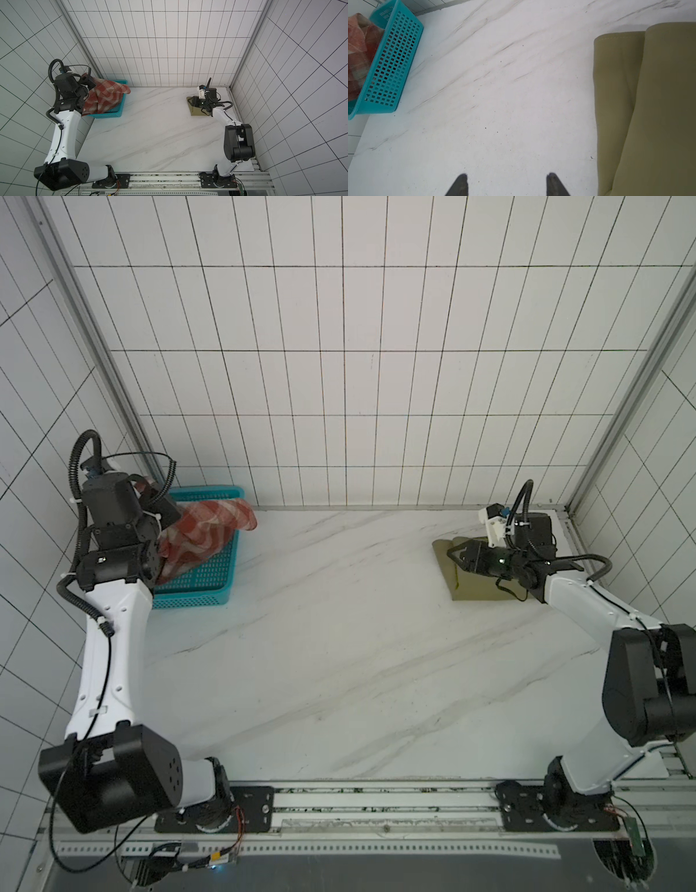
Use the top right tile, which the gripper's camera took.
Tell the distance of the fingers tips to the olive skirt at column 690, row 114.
Approx. 175 millimetres
